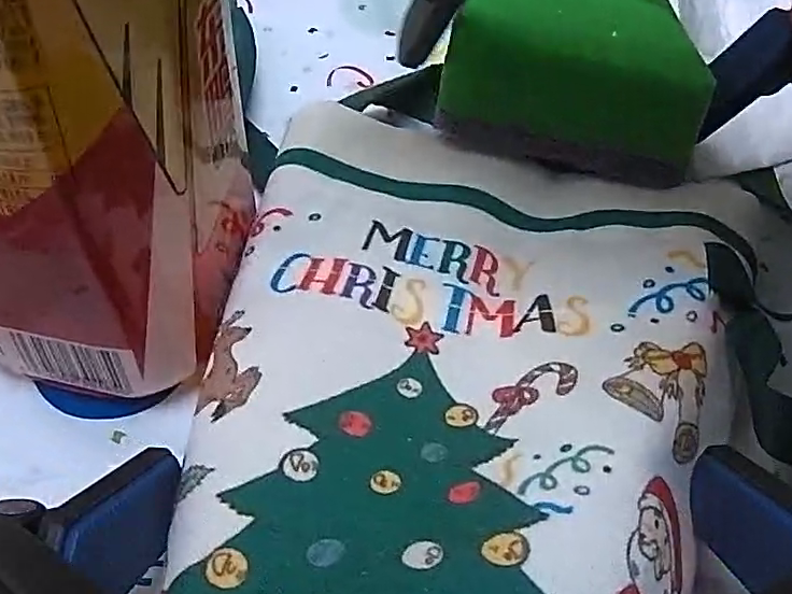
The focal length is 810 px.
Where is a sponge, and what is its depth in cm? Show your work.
Pixel: (569, 68)
Endpoints: (450, 40), (707, 104)
Span in pixels = sqrt((707 - 450)^2 + (104 - 40)^2) = 265 px
Real span ≈ 6.4 cm
Depth = focal length * real span / span in pixels = 810 * 6.4 / 265 = 19.6 cm
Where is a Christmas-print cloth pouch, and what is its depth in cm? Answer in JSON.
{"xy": [468, 383], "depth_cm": 14.9}
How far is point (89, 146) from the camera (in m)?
0.119
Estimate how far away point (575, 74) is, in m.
0.187
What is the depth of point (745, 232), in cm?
18.9
